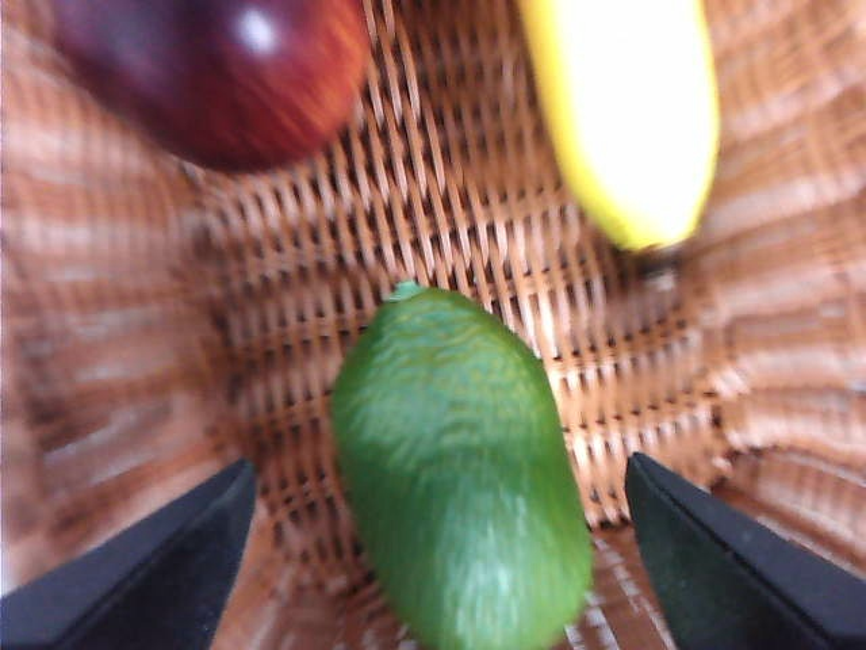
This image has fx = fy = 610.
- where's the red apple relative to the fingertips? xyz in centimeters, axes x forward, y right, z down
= -0.5, -4.0, -7.6
